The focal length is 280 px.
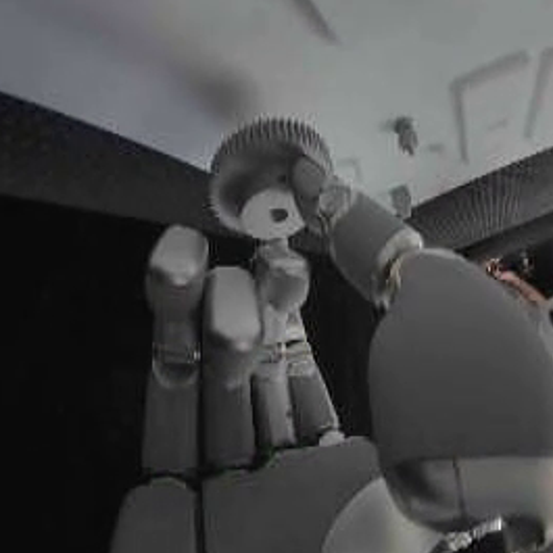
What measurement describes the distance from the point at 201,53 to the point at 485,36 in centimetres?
13.9

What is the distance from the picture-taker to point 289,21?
98 mm

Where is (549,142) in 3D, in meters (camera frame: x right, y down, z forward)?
(0.275, -0.117, 0.185)

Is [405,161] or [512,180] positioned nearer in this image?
[405,161]

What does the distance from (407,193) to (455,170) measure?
0.180 ft

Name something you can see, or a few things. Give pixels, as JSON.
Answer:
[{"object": "grey toothed gear", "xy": [272, 178]}]

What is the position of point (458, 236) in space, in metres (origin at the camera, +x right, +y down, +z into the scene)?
(0.358, -0.066, 0.479)

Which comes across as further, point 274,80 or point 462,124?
point 462,124

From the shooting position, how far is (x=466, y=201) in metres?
0.31

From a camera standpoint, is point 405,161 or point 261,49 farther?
point 405,161

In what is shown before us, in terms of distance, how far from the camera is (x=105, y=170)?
0.523 ft

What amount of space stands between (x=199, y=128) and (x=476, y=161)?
0.794 ft

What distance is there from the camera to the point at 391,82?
5.19 inches

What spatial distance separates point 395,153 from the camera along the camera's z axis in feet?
0.65

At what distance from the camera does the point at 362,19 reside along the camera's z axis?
0.291 feet

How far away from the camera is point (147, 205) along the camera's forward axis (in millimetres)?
207

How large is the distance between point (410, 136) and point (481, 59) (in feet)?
0.20

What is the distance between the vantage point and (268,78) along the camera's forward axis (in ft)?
0.41
